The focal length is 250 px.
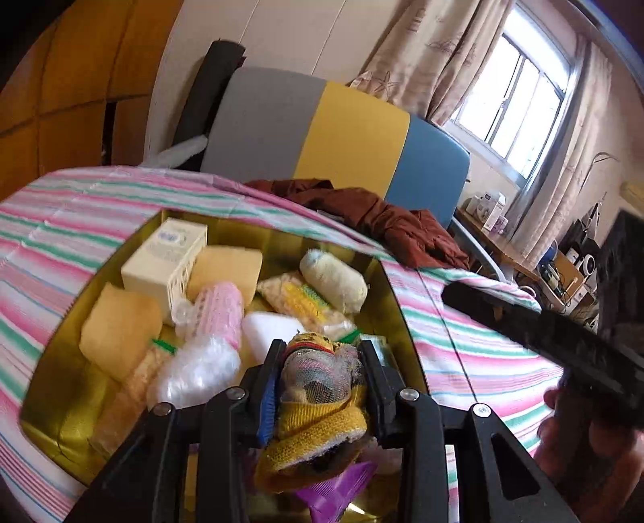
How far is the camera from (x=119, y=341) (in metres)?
0.135

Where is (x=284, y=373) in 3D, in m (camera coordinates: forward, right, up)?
(0.094, -0.014, -0.037)

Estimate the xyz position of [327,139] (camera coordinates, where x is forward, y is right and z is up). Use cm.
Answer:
(83.8, 2.5, 54.3)

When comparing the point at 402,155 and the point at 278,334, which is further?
the point at 402,155

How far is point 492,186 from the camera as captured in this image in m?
1.258

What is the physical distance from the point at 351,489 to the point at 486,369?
296 millimetres

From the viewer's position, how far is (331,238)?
0.411 metres

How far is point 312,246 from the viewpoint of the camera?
0.967ft

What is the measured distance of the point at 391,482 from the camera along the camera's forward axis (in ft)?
0.472

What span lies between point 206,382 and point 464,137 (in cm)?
163.9

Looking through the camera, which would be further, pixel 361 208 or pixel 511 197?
pixel 511 197

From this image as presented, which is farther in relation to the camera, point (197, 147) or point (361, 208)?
point (197, 147)

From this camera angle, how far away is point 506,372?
0.309 metres

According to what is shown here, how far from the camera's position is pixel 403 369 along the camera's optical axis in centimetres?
19.4

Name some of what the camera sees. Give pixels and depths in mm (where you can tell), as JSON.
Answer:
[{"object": "cluttered desk", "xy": [563, 277]}, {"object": "white block", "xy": [270, 329], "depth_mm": 189}, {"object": "purple comb", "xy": [338, 491]}, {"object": "white rolled cloth", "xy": [334, 277], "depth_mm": 249}, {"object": "white carton", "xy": [164, 258], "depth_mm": 185}, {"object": "pink roll", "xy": [219, 309], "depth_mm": 188}]

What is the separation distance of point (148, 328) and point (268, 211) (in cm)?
30.7

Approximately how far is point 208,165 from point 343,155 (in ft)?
1.767

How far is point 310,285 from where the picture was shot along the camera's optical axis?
0.872ft
